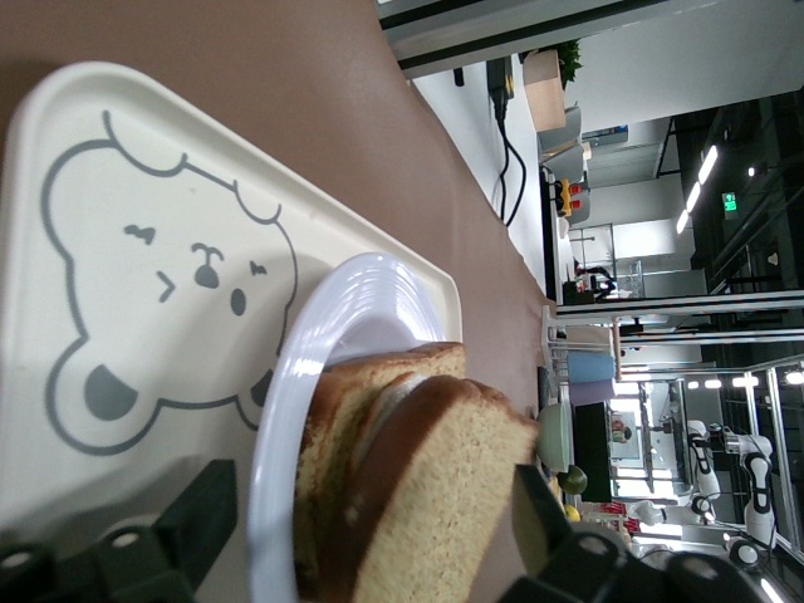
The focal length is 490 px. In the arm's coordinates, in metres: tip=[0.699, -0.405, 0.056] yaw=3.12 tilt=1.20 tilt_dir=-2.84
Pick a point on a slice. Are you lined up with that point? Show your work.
Slice: pixel (429, 493)
Going straight down, the gripper lands at: (300, 487)
Offset right in the picture: about 0.031 m
Offset up in the picture: about -0.005 m
Picture right, in the arm's axes = (cos(yaw), sin(yaw)) = (cos(3.12), sin(3.12)) = (-1.000, 0.022)
Picture up, in the arm's axes = (-sin(yaw), cos(yaw)) = (-0.022, -1.000)
Move = offset right * picture right + offset up * picture up = 0.031 * (-1.000, 0.022) + (-0.005) * (-0.022, -1.000) = (-0.031, 0.006) m
Target = tip + move = (0.699, -0.405) + (-0.031, 0.006) = (0.668, -0.399) m
Distance to move = sqrt((-0.031)^2 + 0.006^2) = 0.032 m
Lined up (within 0.02 m)? 0.032 >= 0.02, so no
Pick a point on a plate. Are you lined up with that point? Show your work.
Plate: pixel (372, 307)
Going straight down, the gripper lands at: (300, 487)
Offset right in the picture: about 0.056 m
Offset up in the picture: about 0.077 m
Picture right, in the arm's axes = (cos(yaw), sin(yaw)) = (cos(3.12), sin(3.12)) = (-1.000, 0.022)
Picture up, in the arm's axes = (-sin(yaw), cos(yaw)) = (-0.022, -1.000)
Move = offset right * picture right + offset up * picture up = 0.056 * (-1.000, 0.022) + 0.077 * (-0.022, -1.000) = (-0.058, -0.076) m
Target = tip + move = (0.699, -0.405) + (-0.058, -0.076) = (0.641, -0.481) m
Distance to move = sqrt((-0.058)^2 + (-0.076)^2) = 0.096 m
Lined up (within 0.02 m)? 0.096 >= 0.02, so no
